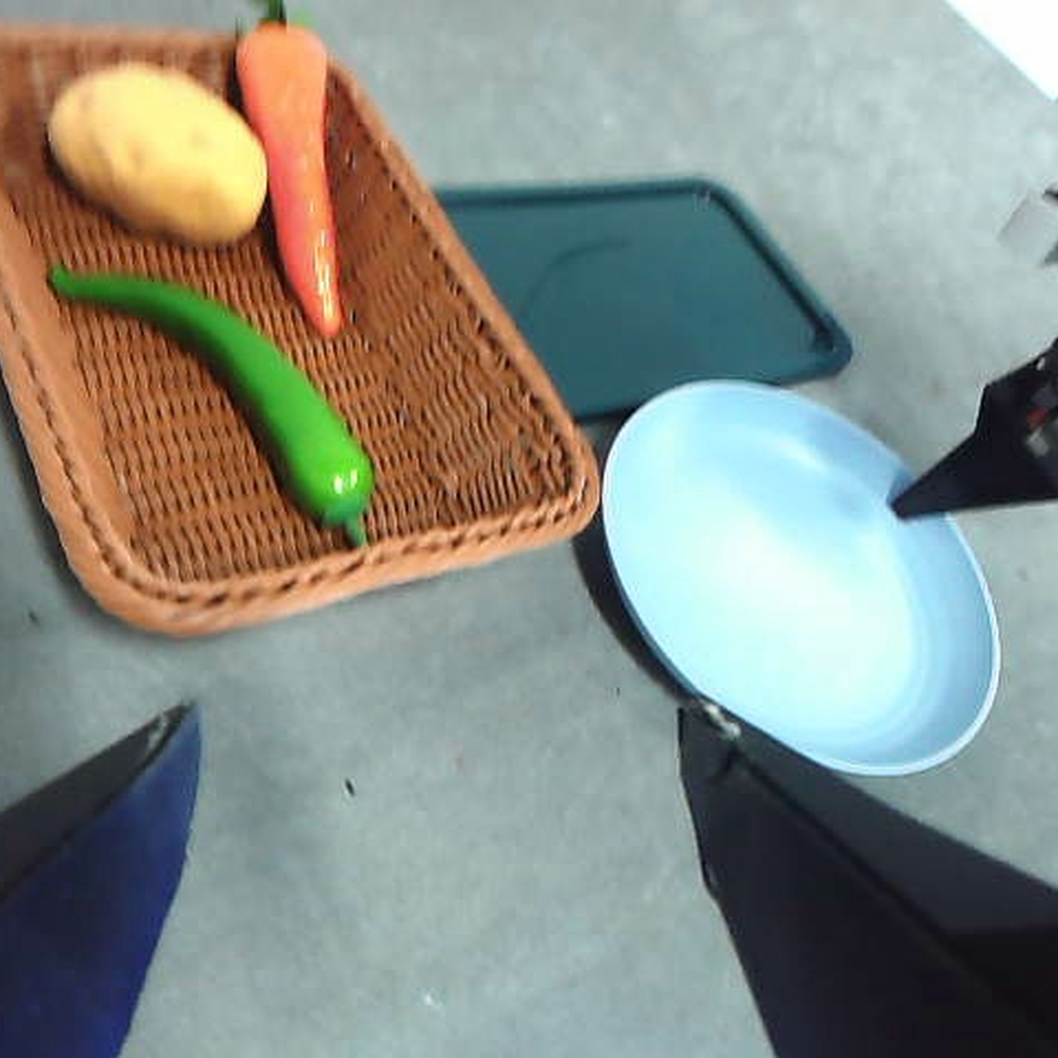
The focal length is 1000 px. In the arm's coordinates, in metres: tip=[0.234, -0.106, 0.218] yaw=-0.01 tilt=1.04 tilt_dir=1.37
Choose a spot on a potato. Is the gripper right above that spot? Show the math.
Potato: at (157, 153)
Where the gripper would land: (231, 1042)
Gap right in the image ≈ -0.076 m
Gap up in the image ≈ 0.306 m
Image right, in the arm's axes = (cos(yaw), sin(yaw)) = (cos(-0.01), sin(-0.01)) = (1.000, -0.010)
Image up, in the arm's axes = (-sin(yaw), cos(yaw)) = (0.010, 1.000)
Move = gap right · image right + gap up · image up = -0.076 · (1.000, -0.010) + 0.306 · (0.010, 1.000) = (-0.073, 0.307) m
Target = tip + move = (0.234, -0.106) + (-0.073, 0.307) = (0.161, 0.201) m
Length of the move = √((-0.073)² + 0.307²) = 0.316 m
Lined up (within 0.02 m)? 0.316 ≥ 0.02, so no
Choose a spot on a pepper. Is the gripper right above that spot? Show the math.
Pepper: at (278, 404)
Where the gripper would land: (231, 1042)
Gap right in the image ≈ -0.014 m (as if seen from straight overhead; perspective puts the point's pixel right of the landing spot)
Gap up in the image ≈ 0.209 m
Image right, in the arm's axes = (cos(yaw), sin(yaw)) = (cos(-0.01), sin(-0.01)) = (1.000, -0.010)
Image up, in the arm's axes = (-sin(yaw), cos(yaw)) = (0.010, 1.000)
Move = gap right · image right + gap up · image up = -0.014 · (1.000, -0.010) + 0.209 · (0.010, 1.000) = (-0.012, 0.209) m
Target = tip + move = (0.234, -0.106) + (-0.012, 0.209) = (0.222, 0.103) m
Length of the move = √((-0.012)² + 0.209²) = 0.209 m
Lined up (within 0.02 m)? 0.209 ≥ 0.02, so no
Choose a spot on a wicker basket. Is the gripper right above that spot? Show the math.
Wicker basket: at (450, 452)
Where the gripper would land: (231, 1042)
Gap right in the image ≈ 0.060 m
Gap up in the image ≈ 0.219 m
Image right, in the arm's axes = (cos(yaw), sin(yaw)) = (cos(-0.01), sin(-0.01)) = (1.000, -0.010)
Image up, in the arm's axes = (-sin(yaw), cos(yaw)) = (0.010, 1.000)
Move = gap right · image right + gap up · image up = 0.060 · (1.000, -0.010) + 0.219 · (0.010, 1.000) = (0.062, 0.218) m
Target = tip + move = (0.234, -0.106) + (0.062, 0.218) = (0.296, 0.112) m
Length of the move = √(0.062² + 0.218²) = 0.227 m
Lined up (within 0.02 m)? 0.227 ≥ 0.02, so no
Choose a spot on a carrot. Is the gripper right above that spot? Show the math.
Carrot: at (294, 166)
Where the gripper would land: (231, 1042)
Gap right in the image ≈ -0.022 m (as if seen from straight overhead; perspective puts the point's pixel right of the landing spot)
Gap up in the image ≈ 0.332 m
Image right, in the arm's axes = (cos(yaw), sin(yaw)) = (cos(-0.01), sin(-0.01)) = (1.000, -0.010)
Image up, in the arm's axes = (-sin(yaw), cos(yaw)) = (0.010, 1.000)
Move = gap right · image right + gap up · image up = -0.022 · (1.000, -0.010) + 0.332 · (0.010, 1.000) = (-0.019, 0.332) m
Target = tip + move = (0.234, -0.106) + (-0.019, 0.332) = (0.215, 0.226) m
Length of the move = √((-0.019)² + 0.332²) = 0.333 m
Lined up (within 0.02 m)? 0.333 ≥ 0.02, so no
